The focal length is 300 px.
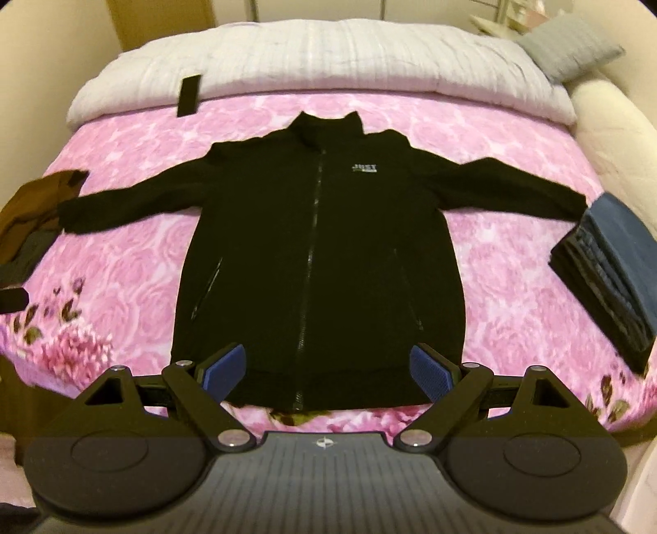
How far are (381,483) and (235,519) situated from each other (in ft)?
0.083

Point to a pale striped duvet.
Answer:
(329, 54)

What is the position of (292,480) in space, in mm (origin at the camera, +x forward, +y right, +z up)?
(45, -5, -34)

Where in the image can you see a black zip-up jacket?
(349, 255)

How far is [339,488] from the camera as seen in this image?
0.043 m

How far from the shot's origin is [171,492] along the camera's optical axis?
0.042 metres

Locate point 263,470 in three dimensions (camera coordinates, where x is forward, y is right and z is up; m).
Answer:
(0.047, -0.010, -0.033)

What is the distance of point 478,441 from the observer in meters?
0.051

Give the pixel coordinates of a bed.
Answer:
(136, 255)

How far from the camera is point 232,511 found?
0.122 feet

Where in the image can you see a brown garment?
(37,206)

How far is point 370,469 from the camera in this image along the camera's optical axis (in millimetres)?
47

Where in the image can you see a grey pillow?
(575, 54)

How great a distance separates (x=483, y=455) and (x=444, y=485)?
0.43 inches

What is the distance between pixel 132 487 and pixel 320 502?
37mm

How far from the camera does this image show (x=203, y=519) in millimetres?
34

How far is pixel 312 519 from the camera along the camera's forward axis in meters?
0.037

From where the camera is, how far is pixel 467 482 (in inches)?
1.72

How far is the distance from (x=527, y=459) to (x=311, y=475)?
0.044 metres
